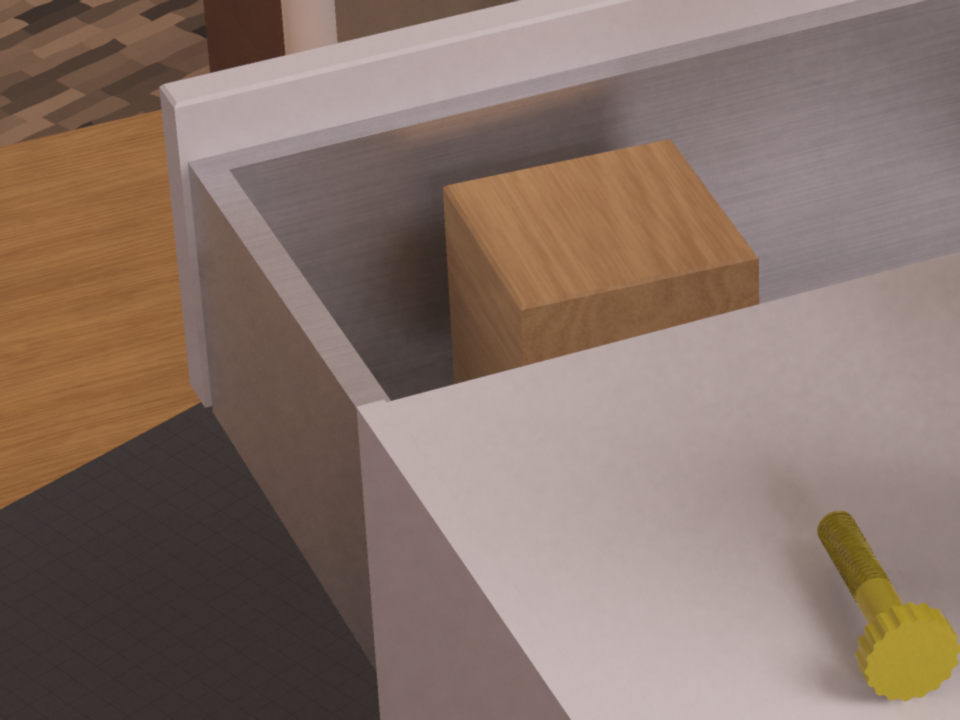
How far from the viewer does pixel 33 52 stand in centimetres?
315.6

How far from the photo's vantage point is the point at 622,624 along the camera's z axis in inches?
31.32

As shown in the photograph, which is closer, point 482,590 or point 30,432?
point 482,590

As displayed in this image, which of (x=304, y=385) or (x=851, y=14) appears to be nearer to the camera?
(x=304, y=385)

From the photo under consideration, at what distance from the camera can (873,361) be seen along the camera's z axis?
0.87 m

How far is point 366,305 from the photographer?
40.69 inches

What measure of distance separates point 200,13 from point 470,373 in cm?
220.2

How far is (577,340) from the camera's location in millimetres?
970

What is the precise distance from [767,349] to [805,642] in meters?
0.10

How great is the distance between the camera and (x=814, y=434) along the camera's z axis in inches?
33.33

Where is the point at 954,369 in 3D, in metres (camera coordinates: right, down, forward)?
(0.101, 0.002, 0.864)

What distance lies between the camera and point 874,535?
0.82 m

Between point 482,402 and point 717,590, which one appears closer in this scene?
point 717,590

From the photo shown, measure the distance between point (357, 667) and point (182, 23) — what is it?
1942 millimetres

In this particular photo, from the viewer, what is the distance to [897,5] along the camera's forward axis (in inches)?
41.35

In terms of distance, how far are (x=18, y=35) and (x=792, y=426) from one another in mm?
2385

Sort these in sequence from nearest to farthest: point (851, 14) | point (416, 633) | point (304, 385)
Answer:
point (416, 633)
point (304, 385)
point (851, 14)

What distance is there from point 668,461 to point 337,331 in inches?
4.75

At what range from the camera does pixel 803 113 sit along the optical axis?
3.463 feet

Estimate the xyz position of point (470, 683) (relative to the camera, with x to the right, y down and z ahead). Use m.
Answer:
(-0.002, 0.066, 0.831)

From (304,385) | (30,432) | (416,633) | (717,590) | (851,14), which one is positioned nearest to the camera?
(717,590)

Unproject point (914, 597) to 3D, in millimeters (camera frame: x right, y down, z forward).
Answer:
(86, 47, 798)

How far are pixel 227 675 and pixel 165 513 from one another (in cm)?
9.3
